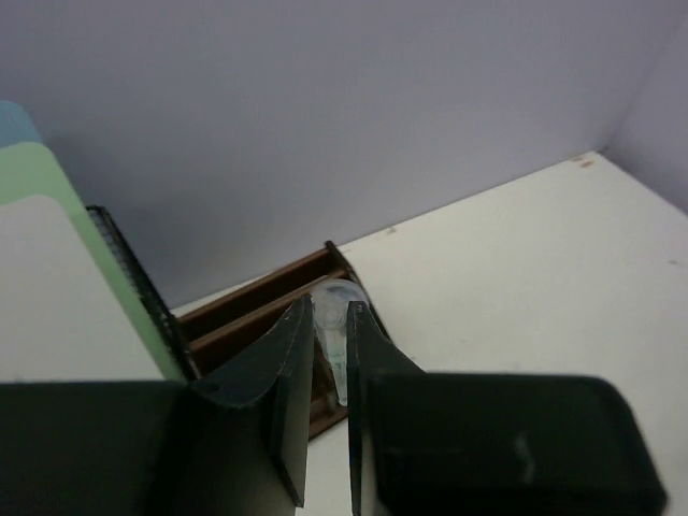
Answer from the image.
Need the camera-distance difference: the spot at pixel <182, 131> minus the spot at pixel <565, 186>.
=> Around -31.0 centimeters, I think.
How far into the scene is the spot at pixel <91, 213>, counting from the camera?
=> About 36.3 centimeters from the camera.
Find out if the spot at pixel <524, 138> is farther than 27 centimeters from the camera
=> yes
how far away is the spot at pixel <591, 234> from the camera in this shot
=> The depth is 64.7 centimeters.
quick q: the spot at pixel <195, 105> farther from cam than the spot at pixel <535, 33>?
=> no
